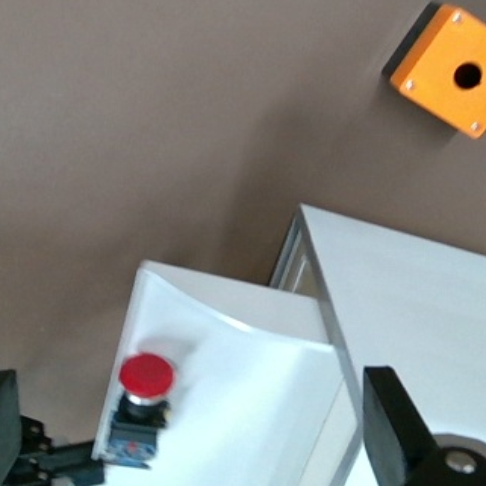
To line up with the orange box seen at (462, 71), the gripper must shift right.
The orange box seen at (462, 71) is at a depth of 447 mm.
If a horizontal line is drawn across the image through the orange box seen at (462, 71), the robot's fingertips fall below it.
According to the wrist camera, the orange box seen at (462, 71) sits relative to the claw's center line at 98 mm up.
